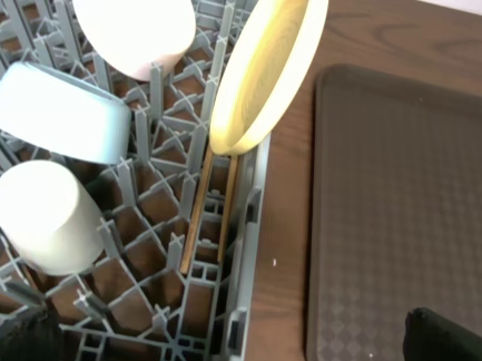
The lateral move that lines the hand up with the white bowl near (138,31) is 0.078 metres to the left.
To line up on the yellow plate near (276,45), the camera view shows the gripper should go up.
Taken left-right from the claw, the yellow plate near (276,45) is located 0.046 metres to the right.
Along the tool axis, the yellow plate near (276,45) sits beyond the tool tip by 0.306 metres.
The forward distance from the fingertips along the tool axis to the white bowl near (138,31) is 0.273 metres.
